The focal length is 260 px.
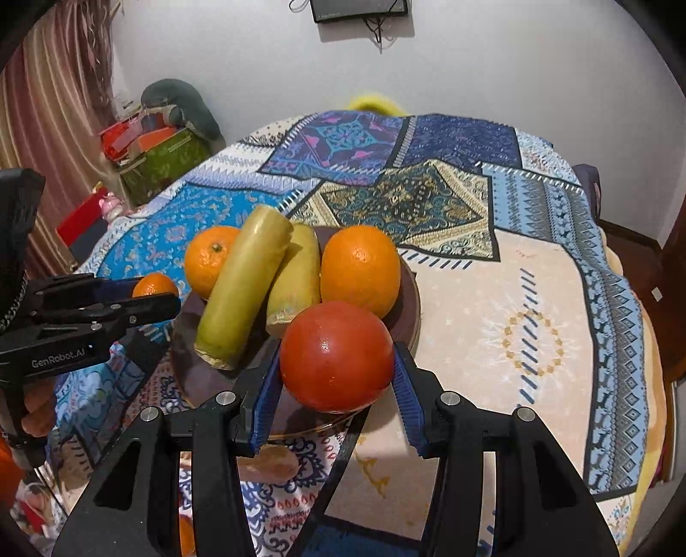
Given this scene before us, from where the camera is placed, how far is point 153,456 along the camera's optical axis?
45mm

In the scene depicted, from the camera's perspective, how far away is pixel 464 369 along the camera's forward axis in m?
0.15

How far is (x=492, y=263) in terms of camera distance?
203 millimetres

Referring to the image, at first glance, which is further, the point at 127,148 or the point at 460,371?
the point at 127,148

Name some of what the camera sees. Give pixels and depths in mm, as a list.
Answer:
- tomato (336, 355): 93 mm

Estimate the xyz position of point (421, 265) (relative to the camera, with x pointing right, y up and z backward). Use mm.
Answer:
(75, 16, -220)

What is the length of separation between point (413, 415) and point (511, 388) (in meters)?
0.11

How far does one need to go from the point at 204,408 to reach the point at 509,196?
0.38 meters

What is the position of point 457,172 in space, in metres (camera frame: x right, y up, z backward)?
(0.167, 0.152, -0.311)

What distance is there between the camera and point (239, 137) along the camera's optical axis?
50.71 inches

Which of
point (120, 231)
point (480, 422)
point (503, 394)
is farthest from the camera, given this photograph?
point (120, 231)

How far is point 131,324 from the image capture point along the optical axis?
0.12 m

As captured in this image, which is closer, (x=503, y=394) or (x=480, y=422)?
(x=480, y=422)

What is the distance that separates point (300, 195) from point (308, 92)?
41.71 inches

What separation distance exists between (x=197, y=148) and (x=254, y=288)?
155.1 centimetres

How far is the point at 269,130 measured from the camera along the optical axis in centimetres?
44.3

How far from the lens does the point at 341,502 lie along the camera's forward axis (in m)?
0.11

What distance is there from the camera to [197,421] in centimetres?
6.2
